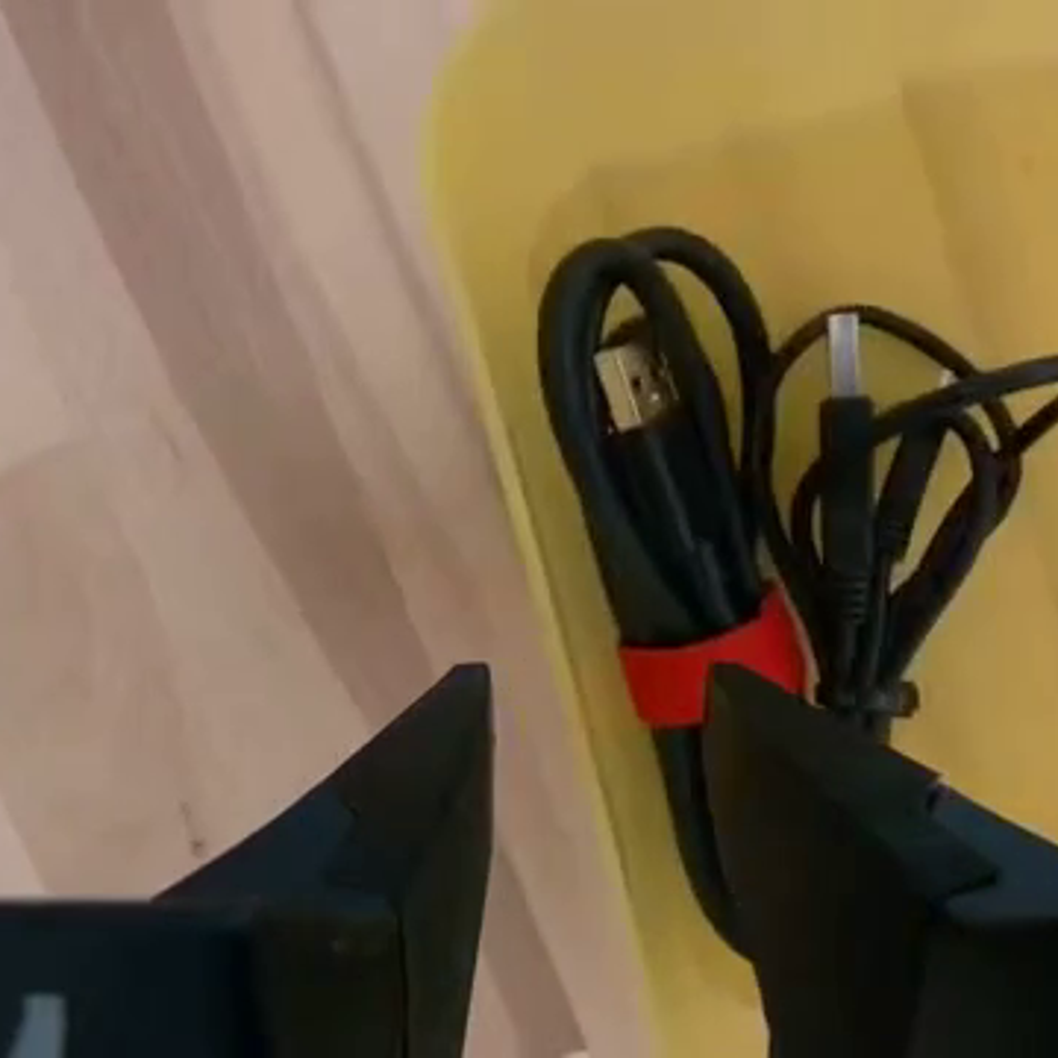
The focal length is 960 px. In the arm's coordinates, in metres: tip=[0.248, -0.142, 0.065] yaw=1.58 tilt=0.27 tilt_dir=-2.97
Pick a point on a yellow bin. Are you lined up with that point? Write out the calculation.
Yellow bin: at (883, 142)
Where the gripper would land: (589, 591)
Gap right in the picture: about 0.053 m
Gap up in the picture: about 0.086 m
Picture right, in the arm's axes = (cos(yaw), sin(yaw)) = (cos(1.58), sin(1.58)) = (-0.009, 1.000)
Picture up, in the arm's axes = (-sin(yaw), cos(yaw)) = (-1.000, -0.009)
Move = gap right * picture right + gap up * picture up = 0.053 * (-0.009, 1.000) + 0.086 * (-1.000, -0.009) = (-0.086, 0.052) m
Goal = tip + move = (0.248, -0.142) + (-0.086, 0.052) = (0.162, -0.090) m
Length of the move = sqrt((-0.086)^2 + 0.052^2) = 0.100 m
Lined up (within 0.02 m)? 0.100 >= 0.02, so no
